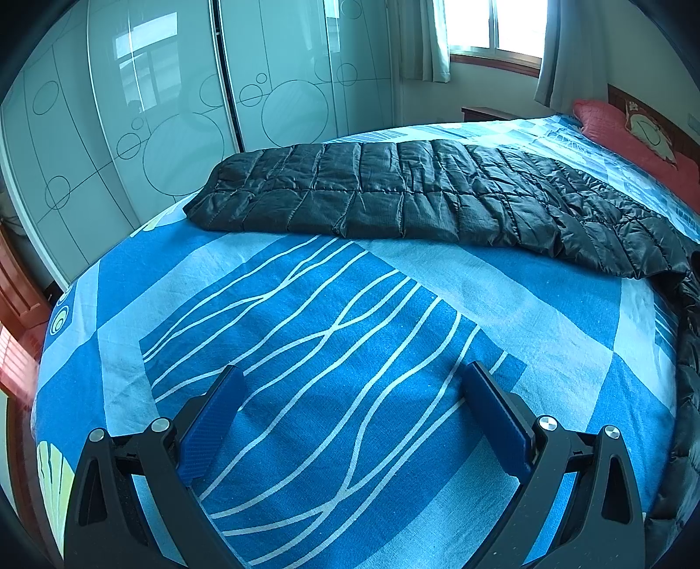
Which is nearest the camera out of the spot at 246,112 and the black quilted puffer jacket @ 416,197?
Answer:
The black quilted puffer jacket @ 416,197 is closer.
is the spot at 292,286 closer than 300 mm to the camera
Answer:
Yes.
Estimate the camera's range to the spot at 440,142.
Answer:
Close to 23.7 cm.
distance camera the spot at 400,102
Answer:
Around 182.0 cm.
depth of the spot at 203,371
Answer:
It's about 10.2 cm away.
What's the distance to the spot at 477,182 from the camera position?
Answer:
Roughly 17.1 cm from the viewpoint.
